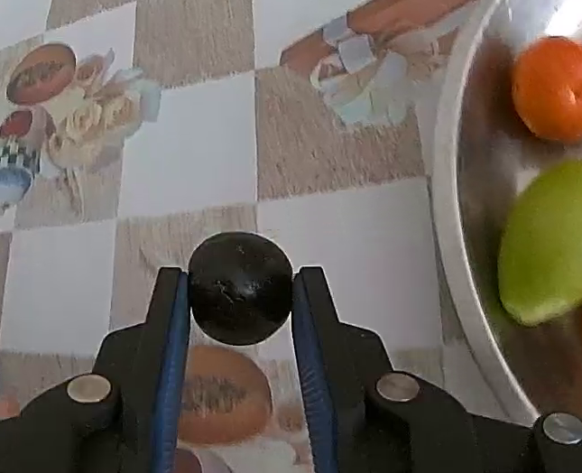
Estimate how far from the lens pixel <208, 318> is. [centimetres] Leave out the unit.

12.1

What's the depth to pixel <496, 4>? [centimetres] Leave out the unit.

17.3

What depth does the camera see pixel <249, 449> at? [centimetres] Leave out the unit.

19.2

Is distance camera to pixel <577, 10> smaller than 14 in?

yep

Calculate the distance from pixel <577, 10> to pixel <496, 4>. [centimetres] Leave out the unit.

4.5

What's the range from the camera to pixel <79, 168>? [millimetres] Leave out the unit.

253

